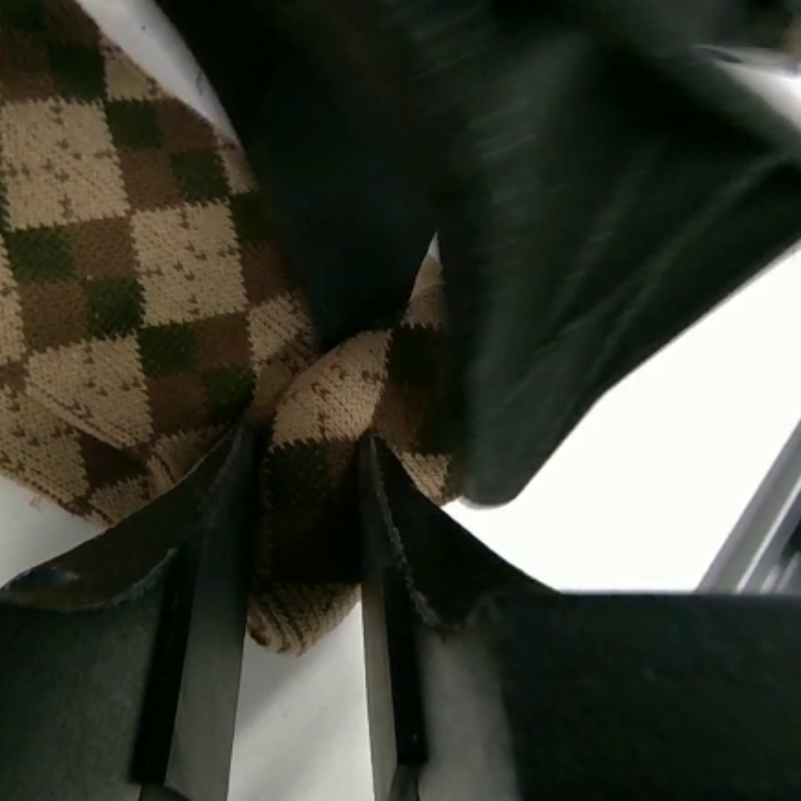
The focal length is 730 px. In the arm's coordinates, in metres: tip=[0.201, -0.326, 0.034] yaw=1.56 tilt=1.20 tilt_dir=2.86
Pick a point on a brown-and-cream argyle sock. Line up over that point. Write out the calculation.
Brown-and-cream argyle sock: at (28, 229)
Going straight down, the gripper lands at: (308, 448)
Offset right in the image ≈ -0.054 m
Offset up in the image ≈ 0.041 m
Image right, in the arm's axes = (cos(yaw), sin(yaw)) = (cos(1.56), sin(1.56)) = (0.011, 1.000)
Image up, in the arm's axes = (-sin(yaw), cos(yaw)) = (-1.000, 0.011)
Move = offset right × image right + offset up × image up = -0.054 × (0.011, 1.000) + 0.041 × (-1.000, 0.011) = (-0.042, -0.054) m
Goal = tip + move = (0.201, -0.326) + (-0.042, -0.054) = (0.159, -0.380) m
Distance to move = √((-0.042)² + (-0.054)²) = 0.068 m
Lined up already (within 0.02 m)? 0.068 ≥ 0.02, so no
